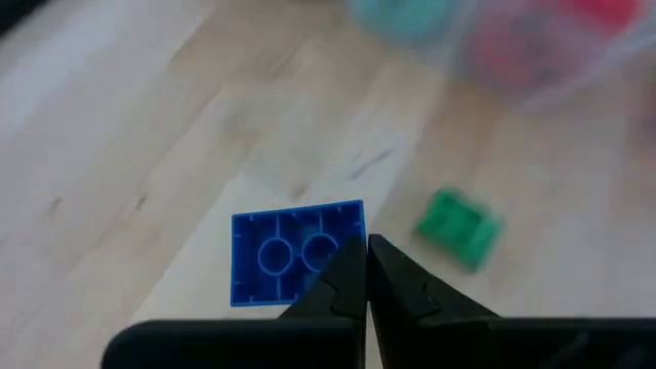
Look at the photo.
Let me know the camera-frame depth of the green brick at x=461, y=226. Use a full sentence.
The green brick at x=461, y=226 lies at roughly 20 cm from the camera.
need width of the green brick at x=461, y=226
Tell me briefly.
Edge to edge, the green brick at x=461, y=226 spans 4 cm.
